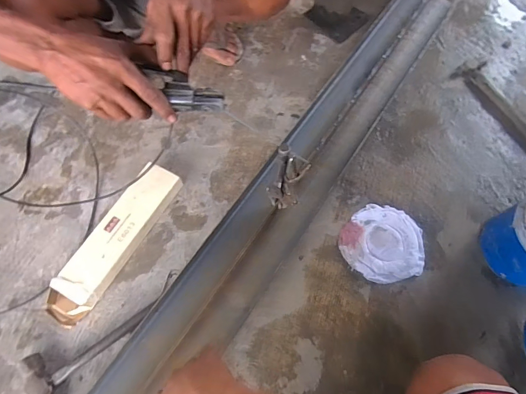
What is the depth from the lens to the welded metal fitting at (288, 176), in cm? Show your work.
Edge pixels: (295, 154), (276, 208)
True size across the line of sight ≈ 10.3 cm
Apparent size = √((295 − 276)² + (208 − 154)²) = 57 px
Focal length ≈ 330 px
Depth = focal length × true size ÷ apparent size = 330 × 10.3 ÷ 57 = 59.6 cm
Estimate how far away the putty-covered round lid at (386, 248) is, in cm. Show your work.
Edge pixels: (337, 243), (424, 243)
True size across the line of sight ≈ 18.6 cm
Apparent size = 424 − 337 = 87 px
Depth = focal length × true size ÷ apparent size = 330 × 18.6 ÷ 87 = 70.6 cm
